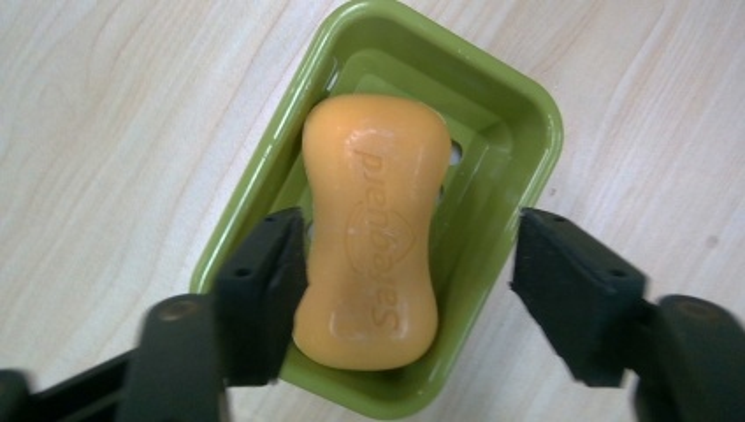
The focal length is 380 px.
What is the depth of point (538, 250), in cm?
8.9
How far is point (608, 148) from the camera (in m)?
0.173
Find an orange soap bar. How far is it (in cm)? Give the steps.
Position in the image: (376, 136)
Edges: (361, 368), (379, 96)
Span in the image = sqrt((379 - 361)**2 + (368 - 96)**2) = 273 px
Actual span ~ 8.9 cm
Distance = focal length * actual span / span in the image = 380 * 8.9 / 273 = 12.4 cm
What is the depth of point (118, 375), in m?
0.061
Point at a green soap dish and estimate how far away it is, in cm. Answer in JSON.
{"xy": [382, 51], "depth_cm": 14.6}
